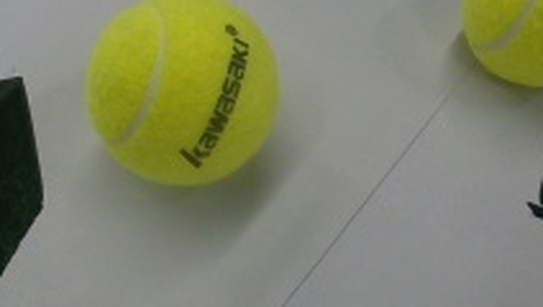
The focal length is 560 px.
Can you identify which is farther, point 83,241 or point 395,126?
point 395,126

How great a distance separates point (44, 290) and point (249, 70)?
101 millimetres

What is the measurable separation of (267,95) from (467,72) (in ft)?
0.385

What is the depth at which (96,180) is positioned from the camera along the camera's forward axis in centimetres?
20.8

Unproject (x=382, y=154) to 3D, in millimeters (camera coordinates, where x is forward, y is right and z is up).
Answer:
(227, 45, -1)

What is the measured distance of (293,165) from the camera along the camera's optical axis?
0.721 feet

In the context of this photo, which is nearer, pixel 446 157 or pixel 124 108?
pixel 124 108

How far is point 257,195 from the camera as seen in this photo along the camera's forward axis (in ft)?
0.695

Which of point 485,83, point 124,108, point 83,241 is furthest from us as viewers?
point 485,83

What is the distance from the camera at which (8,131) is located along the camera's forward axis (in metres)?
0.083

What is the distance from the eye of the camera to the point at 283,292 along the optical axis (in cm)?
19.3

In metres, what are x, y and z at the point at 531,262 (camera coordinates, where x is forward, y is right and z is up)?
(0.209, 0.096, -0.040)

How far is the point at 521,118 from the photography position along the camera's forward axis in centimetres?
24.3

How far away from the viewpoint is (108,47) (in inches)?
6.75

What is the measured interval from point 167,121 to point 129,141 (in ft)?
0.053

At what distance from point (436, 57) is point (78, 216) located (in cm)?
17.0

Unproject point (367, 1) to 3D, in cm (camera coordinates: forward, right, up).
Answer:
(27.2, 4.7, 7.4)

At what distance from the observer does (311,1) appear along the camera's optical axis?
0.268 m

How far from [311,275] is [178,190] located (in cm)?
5.8

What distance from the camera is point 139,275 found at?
191 millimetres

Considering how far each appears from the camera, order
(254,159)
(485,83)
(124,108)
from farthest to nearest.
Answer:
(485,83) > (254,159) > (124,108)

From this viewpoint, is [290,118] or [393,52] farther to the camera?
[393,52]

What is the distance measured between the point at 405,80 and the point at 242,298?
0.122 meters
